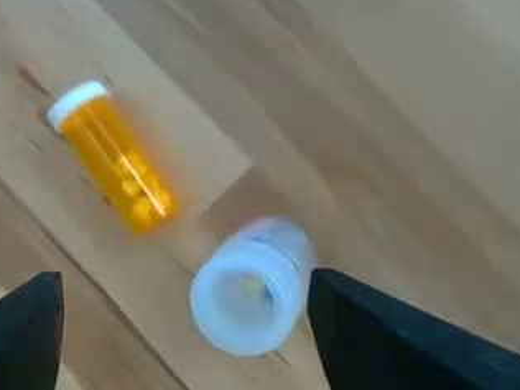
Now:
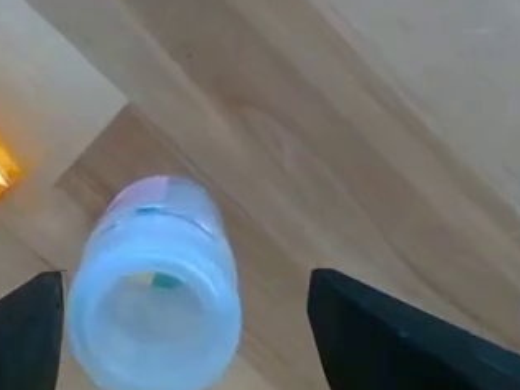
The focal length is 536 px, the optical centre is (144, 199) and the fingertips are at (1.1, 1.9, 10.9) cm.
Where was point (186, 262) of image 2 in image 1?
[267, 267]
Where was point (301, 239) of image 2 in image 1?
[376, 272]
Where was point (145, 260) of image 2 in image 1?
[238, 267]
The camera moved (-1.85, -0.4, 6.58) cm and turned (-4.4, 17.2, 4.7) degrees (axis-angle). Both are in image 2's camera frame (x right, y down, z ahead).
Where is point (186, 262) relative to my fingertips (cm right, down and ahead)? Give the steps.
In image 1: (267, 267)
Lens distortion: small
With the camera's turn undone = (267, 267) rotated by (4.4, -17.2, -4.7) degrees = (107, 221)
Parallax in x = 107 - 186 = -79 px
Pixels from centre = 107 - 144 = -37 px
Depth = (focal length * move right - pixels from centre * move ahead) / parallax = (536 * (-1.85) - (-37) * 6.58) / (-79) = (-991.6 - (-243.46)) / (-79) = -748.14 / (-79) = 9.5 cm
Right of the camera = (x - centre x) * depth / focal length = (186 - 144) * 9.5 / 536 = 0.7 cm
Down from the camera = (y - centre y) * depth / focal length = (262 - 199) * 9.5 / 536 = 1.1 cm
Offset = (right, down, depth) - fingertips = (0.7, 1.1, 9.5) - (1.1, 1.9, 10.9) = (-0.4, -0.8, -1.4) cm
Would closing now pinch that exact spot? maybe
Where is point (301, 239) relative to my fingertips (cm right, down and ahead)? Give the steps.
In image 1: (376, 272)
Lens distortion: small
With the camera's turn undone = (376, 272) rotated by (4.4, -17.2, -4.7) degrees = (205, 215)
Parallax in x = 205 - 301 = -96 px
Pixels from centre = 205 - 144 = 61 px
Depth = (focal length * move right - pixels from centre * move ahead) / parallax = (536 * (-1.85) - 61 * 6.58) / (-96) = (-991.6 - 401.38) / (-96) = -1392.98 / (-96) = 14.5 cm
Right of the camera = (x - centre x) * depth / focal length = (301 - 144) * 14.5 / 536 = 4.2 cm
Down from the camera = (y - centre y) * depth / focal length = (239 - 199) * 14.5 / 536 = 1.1 cm
Offset = (right, down, depth) - fingertips = (4.2, 1.1, 14.5) - (1.1, 1.9, 10.9) = (3.1, -0.8, 3.6) cm
Would closing now pinch that exact spot? no
